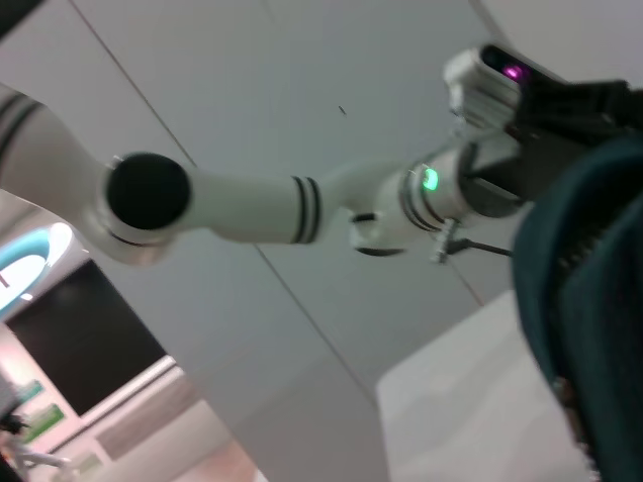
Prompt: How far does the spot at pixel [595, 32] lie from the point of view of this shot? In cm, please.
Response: Roughly 95.6 cm.

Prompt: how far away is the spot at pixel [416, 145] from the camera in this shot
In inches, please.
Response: The depth is 55.0 in.

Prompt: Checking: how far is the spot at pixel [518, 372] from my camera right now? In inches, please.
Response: 21.4 in.

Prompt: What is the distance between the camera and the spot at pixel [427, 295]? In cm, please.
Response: It's 145.3 cm away.

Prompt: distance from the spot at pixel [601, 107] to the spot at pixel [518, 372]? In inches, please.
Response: 14.5 in or so.

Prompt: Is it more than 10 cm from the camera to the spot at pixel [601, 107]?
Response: Yes

